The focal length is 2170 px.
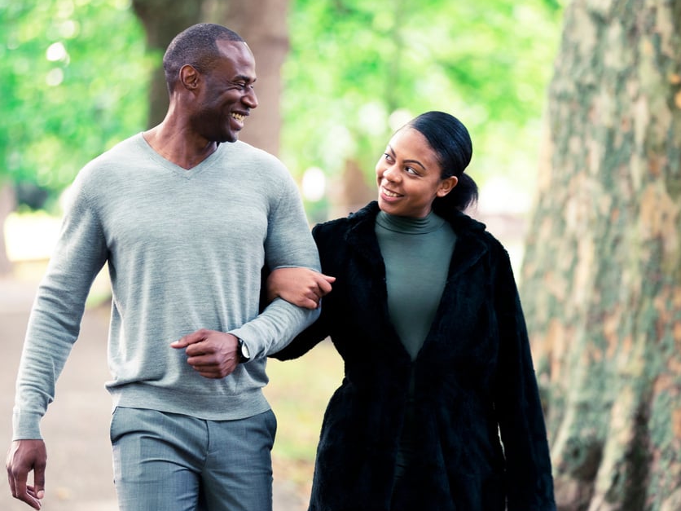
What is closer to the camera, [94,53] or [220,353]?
[220,353]

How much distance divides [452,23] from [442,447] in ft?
92.6

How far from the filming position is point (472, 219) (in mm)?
6990

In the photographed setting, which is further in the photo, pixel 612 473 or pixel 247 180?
pixel 612 473

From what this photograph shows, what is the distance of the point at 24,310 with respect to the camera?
3806 cm

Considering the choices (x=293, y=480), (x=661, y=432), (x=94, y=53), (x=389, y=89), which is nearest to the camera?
(x=661, y=432)

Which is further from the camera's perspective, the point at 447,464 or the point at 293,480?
the point at 293,480

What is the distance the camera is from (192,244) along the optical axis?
20.4 feet

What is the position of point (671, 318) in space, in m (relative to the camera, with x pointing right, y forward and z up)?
(1.56, 10.19, -0.30)

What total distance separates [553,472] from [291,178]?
13.6 feet

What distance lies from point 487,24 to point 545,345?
23.9 m

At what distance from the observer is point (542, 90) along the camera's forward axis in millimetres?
34873

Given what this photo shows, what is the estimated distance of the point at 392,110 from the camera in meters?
26.7

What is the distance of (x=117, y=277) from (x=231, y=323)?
1.21ft

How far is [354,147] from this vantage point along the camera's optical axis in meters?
40.7

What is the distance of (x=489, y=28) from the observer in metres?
34.9

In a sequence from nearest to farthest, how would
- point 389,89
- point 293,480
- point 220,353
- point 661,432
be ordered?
point 220,353 → point 661,432 → point 293,480 → point 389,89

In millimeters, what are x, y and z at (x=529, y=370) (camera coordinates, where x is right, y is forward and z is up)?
(610, 6971, -370)

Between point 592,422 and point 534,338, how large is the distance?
1029 millimetres

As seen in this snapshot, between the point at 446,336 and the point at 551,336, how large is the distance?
4.72m

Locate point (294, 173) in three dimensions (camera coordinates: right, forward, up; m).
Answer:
(-0.97, 45.54, 1.73)

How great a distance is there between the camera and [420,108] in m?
35.7

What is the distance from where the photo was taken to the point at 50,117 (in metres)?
34.6
